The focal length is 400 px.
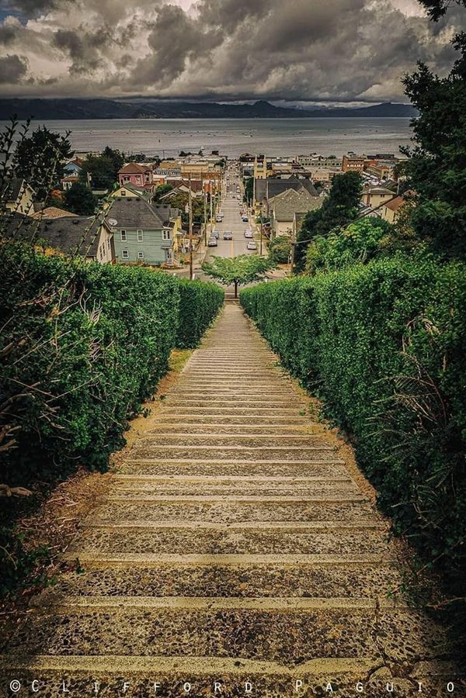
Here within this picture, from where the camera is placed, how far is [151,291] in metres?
8.74

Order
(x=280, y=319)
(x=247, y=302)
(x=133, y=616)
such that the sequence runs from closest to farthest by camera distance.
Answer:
(x=133, y=616) → (x=280, y=319) → (x=247, y=302)

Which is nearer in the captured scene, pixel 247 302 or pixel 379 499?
pixel 379 499

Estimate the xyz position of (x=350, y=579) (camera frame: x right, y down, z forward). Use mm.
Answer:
(981, 1926, 3352)

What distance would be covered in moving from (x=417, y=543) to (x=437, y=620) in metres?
0.77

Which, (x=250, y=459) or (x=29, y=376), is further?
(x=250, y=459)

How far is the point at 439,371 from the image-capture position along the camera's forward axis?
11.4ft

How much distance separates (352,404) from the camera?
6129 millimetres

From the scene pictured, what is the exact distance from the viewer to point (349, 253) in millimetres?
12586

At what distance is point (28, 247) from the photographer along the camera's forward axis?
4652 millimetres

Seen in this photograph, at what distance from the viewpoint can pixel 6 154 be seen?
3.37m

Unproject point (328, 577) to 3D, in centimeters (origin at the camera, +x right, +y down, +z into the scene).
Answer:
(80, 192, 338)

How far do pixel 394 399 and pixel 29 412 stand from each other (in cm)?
377

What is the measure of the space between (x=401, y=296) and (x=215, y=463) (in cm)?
321

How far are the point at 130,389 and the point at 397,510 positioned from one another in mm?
4652

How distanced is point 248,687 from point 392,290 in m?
4.05

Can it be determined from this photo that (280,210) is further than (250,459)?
Yes

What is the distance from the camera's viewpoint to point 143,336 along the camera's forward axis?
7.93m

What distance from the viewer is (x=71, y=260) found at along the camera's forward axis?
483cm

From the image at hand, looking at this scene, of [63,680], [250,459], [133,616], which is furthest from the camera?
[250,459]

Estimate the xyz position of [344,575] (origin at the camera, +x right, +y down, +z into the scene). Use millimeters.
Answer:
(946, 1921, 3412)

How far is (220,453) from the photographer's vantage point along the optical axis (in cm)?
583

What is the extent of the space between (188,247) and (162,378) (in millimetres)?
51417
